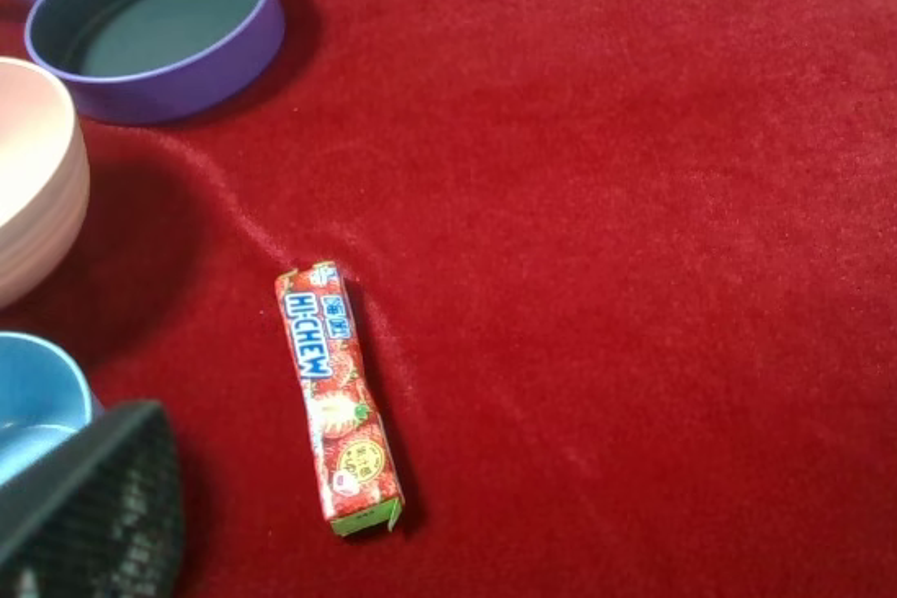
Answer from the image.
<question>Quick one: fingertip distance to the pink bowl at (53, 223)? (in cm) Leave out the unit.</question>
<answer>40.4</answer>
